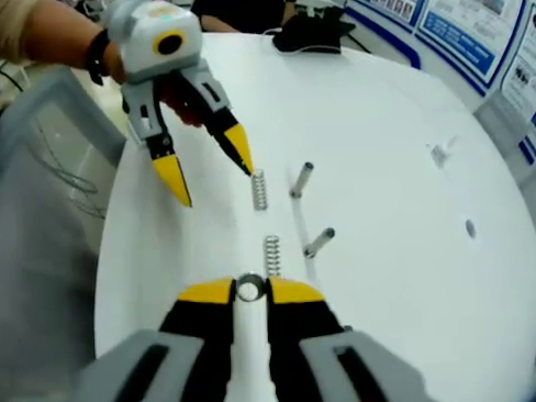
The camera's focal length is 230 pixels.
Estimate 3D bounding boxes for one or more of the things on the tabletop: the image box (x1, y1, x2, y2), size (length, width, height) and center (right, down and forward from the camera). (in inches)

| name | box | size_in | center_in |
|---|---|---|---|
| metal rod | [304, 227, 335, 258] | [0.5, 0.5, 2.3] | [2.0, 1.8, 9.2] |

